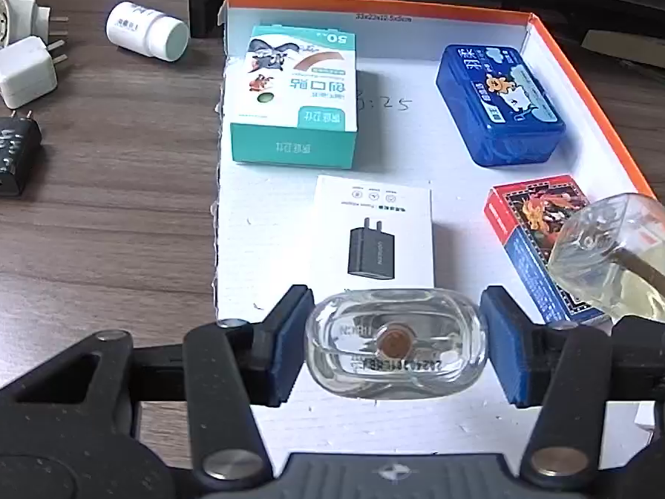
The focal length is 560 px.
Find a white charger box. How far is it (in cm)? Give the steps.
Position in the image: (374, 238)
Edge pixels: (311, 237), (432, 234)
Size in pixels = √((432 − 311)² + (237 − 234)²) = 121 px
Actual size ≈ 5.7 cm
Distance from the camera = focal length × actual size ÷ size in pixels = 560 × 5.7 ÷ 121 = 26.4 cm
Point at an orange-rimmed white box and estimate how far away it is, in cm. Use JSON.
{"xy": [587, 105], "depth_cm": 34.1}
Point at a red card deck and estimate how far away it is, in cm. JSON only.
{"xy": [531, 229], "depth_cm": 28.7}
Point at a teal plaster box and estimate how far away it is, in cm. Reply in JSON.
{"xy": [293, 95], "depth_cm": 30.9}
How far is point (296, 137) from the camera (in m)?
0.298
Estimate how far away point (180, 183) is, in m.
0.293
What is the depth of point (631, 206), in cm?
17.2
